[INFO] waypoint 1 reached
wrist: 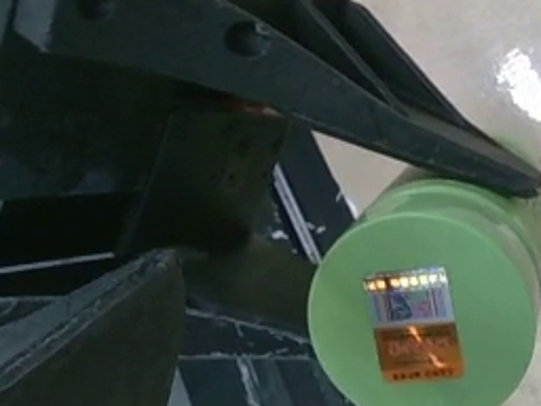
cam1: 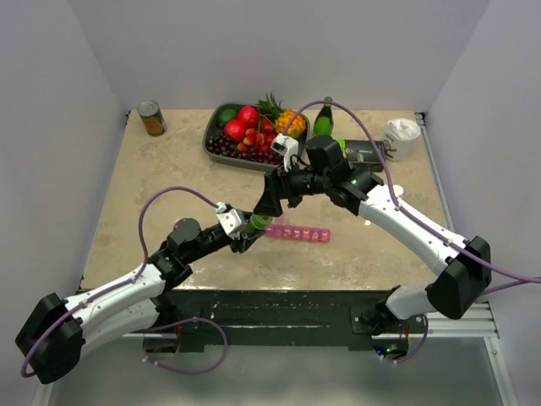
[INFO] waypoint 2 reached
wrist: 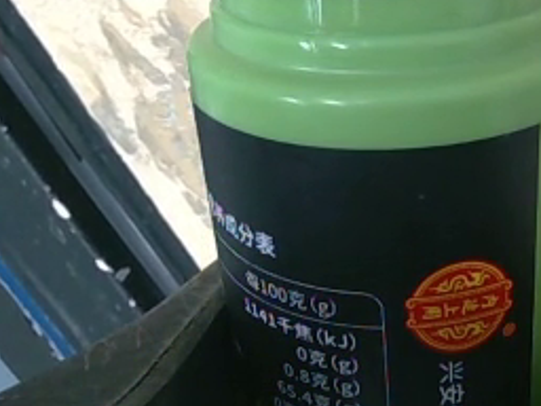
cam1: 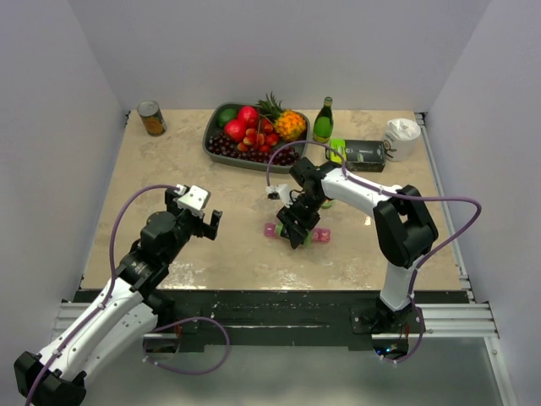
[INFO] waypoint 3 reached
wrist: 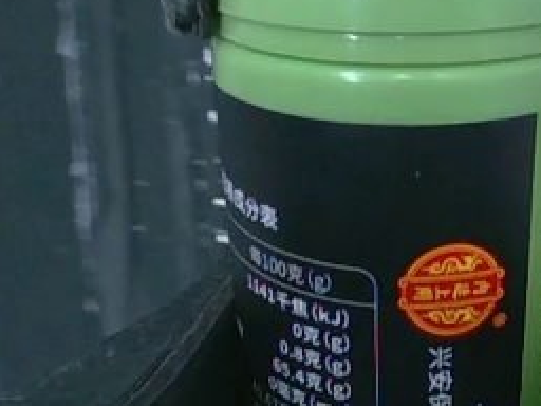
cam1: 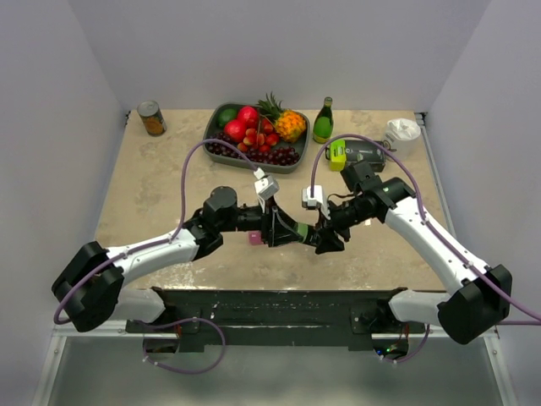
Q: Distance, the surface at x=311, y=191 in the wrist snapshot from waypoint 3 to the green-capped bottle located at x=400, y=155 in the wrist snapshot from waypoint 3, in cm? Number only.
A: 1.1
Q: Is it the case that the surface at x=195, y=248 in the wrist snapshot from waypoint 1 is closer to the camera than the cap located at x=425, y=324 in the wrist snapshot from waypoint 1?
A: Nope.
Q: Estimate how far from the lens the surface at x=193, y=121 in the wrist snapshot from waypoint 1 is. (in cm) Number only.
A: 22.1
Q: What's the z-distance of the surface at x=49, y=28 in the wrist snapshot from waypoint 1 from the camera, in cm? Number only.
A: 16.4
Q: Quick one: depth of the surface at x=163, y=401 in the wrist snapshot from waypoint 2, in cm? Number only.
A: 8.9
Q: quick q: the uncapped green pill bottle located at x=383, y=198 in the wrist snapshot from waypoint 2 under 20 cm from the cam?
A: Yep.
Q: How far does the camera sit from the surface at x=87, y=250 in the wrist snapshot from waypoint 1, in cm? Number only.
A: 22.5
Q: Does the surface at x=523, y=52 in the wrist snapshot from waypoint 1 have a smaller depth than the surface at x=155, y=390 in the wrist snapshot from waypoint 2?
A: Nope.
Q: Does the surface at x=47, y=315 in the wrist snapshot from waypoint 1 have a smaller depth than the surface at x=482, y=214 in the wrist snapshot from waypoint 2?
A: Nope.
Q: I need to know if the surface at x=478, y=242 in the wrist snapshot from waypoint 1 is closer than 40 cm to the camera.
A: Yep.
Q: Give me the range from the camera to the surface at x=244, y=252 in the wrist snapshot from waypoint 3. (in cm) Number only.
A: 10.6
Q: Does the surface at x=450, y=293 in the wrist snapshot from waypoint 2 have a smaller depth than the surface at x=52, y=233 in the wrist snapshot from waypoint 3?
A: Yep.
